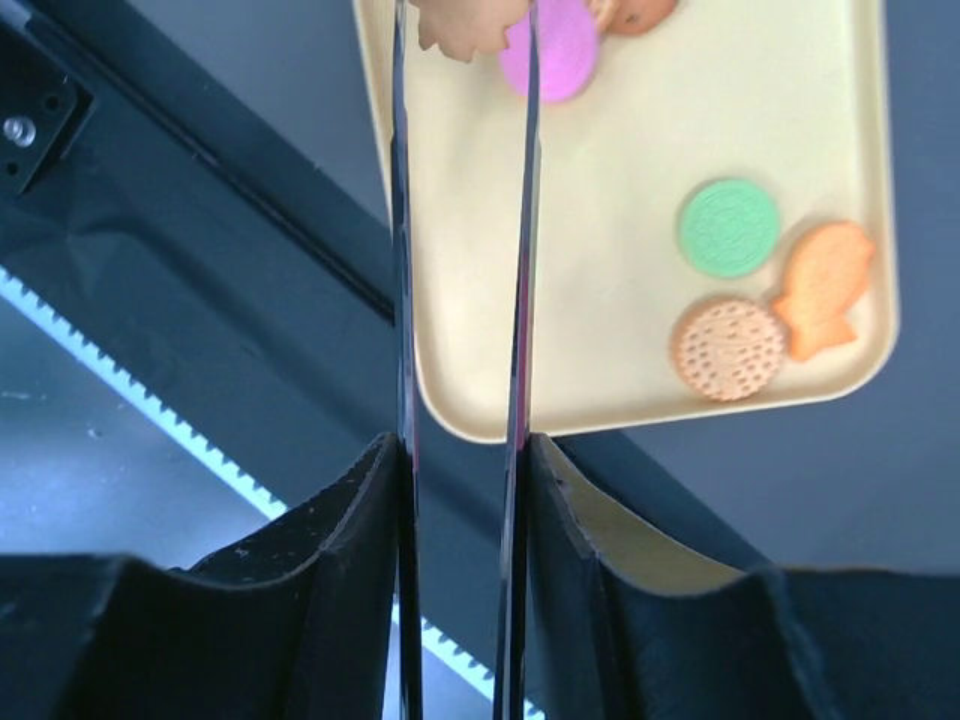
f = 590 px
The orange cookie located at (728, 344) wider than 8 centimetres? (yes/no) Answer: no
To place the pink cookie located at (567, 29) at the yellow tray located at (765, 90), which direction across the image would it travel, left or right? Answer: right
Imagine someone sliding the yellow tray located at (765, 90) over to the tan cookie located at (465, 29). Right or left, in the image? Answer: left
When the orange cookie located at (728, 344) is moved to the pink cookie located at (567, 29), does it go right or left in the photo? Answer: left
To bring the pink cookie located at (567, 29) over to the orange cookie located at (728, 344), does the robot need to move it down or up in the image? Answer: down
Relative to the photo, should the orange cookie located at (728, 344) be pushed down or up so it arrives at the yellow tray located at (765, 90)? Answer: up
